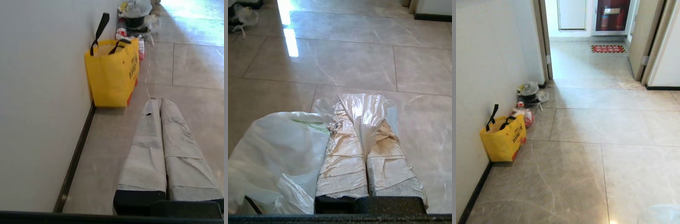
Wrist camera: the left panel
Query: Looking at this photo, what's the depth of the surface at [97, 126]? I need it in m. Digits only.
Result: 0.938
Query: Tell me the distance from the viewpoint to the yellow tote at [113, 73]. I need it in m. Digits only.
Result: 0.829
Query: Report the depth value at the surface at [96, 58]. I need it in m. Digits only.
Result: 0.802
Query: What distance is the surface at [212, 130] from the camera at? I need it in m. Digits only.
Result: 0.854
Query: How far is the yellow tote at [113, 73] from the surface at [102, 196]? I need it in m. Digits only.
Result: 0.472
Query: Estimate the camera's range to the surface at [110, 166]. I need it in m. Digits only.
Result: 0.803
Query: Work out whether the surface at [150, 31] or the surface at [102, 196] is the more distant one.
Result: surface at [150, 31]
